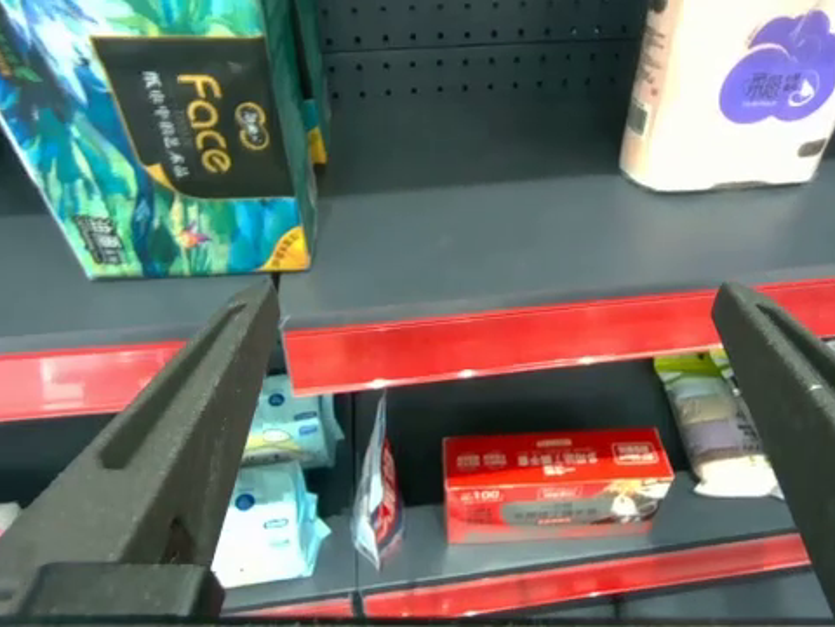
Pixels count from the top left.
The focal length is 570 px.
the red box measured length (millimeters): 239
